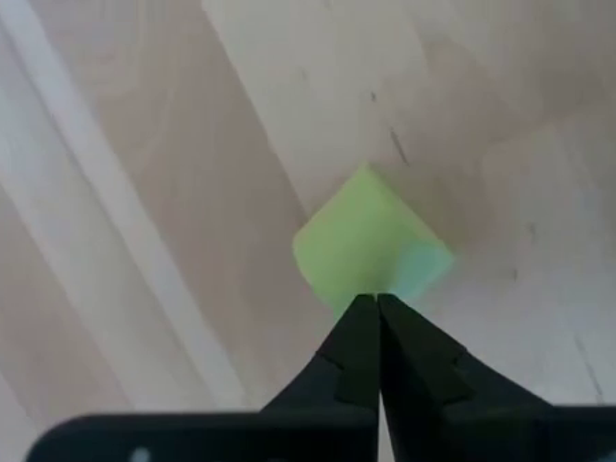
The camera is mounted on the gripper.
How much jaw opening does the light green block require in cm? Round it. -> 3 centimetres
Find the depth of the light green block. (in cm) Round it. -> 11 centimetres
